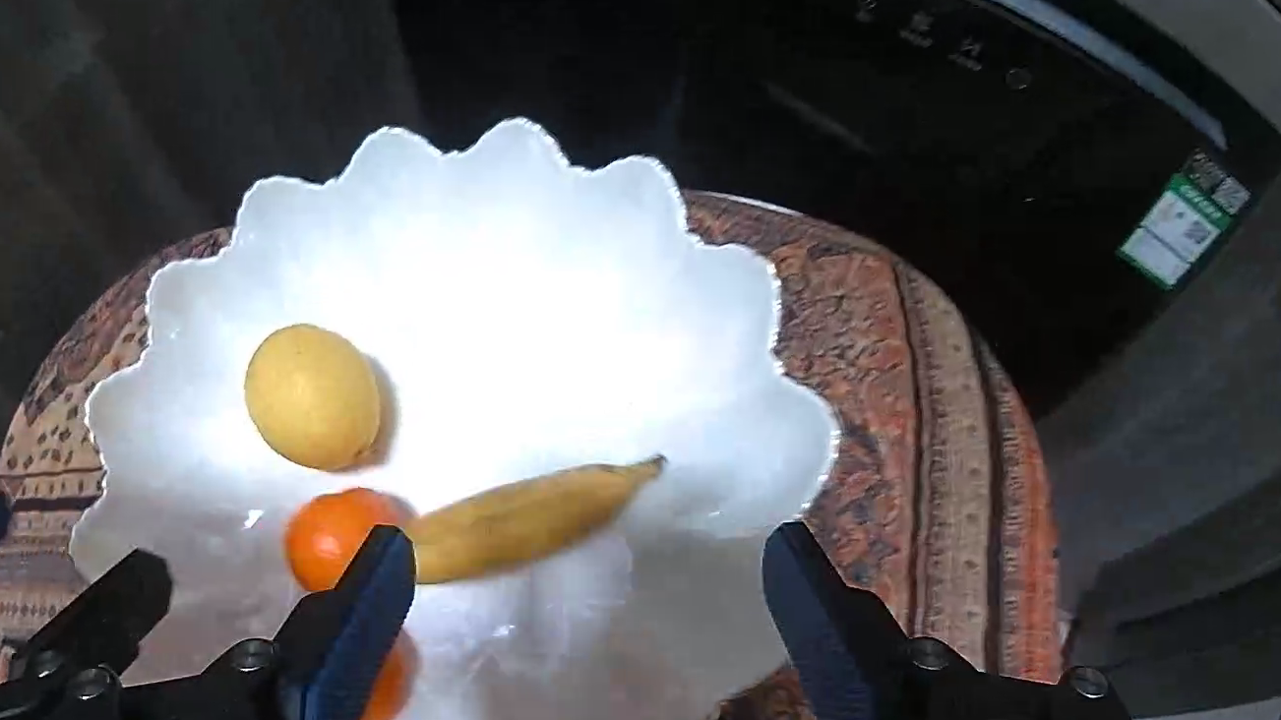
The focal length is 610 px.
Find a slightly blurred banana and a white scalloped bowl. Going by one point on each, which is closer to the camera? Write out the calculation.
Slightly blurred banana: at (530, 510), depth ≈ 20.2 cm
White scalloped bowl: at (481, 245), depth ≈ 25.9 cm
Compare the depths: 20.2 < 25.9
Closer: slightly blurred banana
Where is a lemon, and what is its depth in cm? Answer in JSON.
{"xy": [311, 394], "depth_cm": 20.8}
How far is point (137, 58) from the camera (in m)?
0.290
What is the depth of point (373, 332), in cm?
26.4
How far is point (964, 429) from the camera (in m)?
0.240
